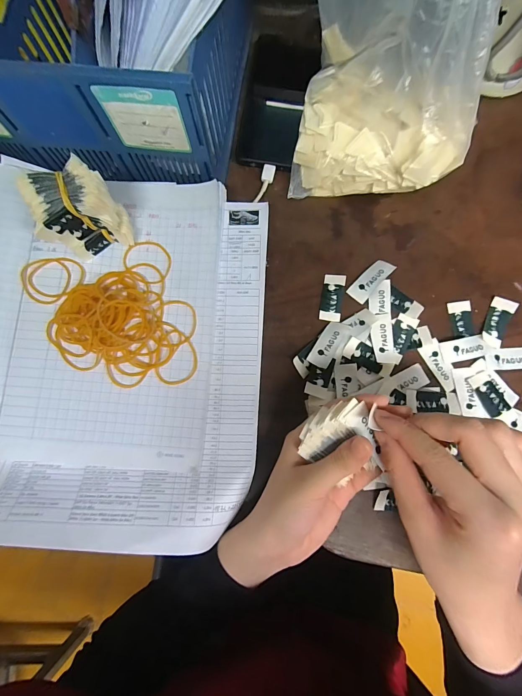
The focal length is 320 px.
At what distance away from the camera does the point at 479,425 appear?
186 millimetres

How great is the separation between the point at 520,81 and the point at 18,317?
53.4 cm

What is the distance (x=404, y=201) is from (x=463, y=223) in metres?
0.062

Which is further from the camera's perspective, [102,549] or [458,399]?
[458,399]

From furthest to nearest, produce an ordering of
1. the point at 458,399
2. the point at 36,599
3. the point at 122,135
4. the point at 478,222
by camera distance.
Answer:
1. the point at 36,599
2. the point at 478,222
3. the point at 458,399
4. the point at 122,135

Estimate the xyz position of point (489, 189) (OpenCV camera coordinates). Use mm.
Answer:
(232, -161, 320)

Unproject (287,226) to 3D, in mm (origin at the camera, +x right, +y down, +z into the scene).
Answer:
(27, -123, 320)

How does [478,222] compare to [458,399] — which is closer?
[458,399]

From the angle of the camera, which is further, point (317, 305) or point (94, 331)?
point (317, 305)

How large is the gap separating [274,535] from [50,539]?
0.162 metres

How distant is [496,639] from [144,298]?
1.126ft

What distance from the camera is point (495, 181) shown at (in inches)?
12.62

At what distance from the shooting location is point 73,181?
22.2 cm

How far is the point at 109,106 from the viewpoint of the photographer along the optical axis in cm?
22.9

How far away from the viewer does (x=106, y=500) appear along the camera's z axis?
0.813ft

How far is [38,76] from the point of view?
21.2 cm

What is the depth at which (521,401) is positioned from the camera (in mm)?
282

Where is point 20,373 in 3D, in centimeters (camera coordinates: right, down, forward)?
(-20.5, 2.2, 26.9)

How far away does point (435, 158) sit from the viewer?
0.282 metres

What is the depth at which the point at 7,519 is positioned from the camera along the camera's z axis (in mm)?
234

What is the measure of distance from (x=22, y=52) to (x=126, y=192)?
4.62 inches

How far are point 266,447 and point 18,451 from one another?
8.12 inches

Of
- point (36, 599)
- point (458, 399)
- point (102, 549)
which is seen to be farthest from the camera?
point (36, 599)
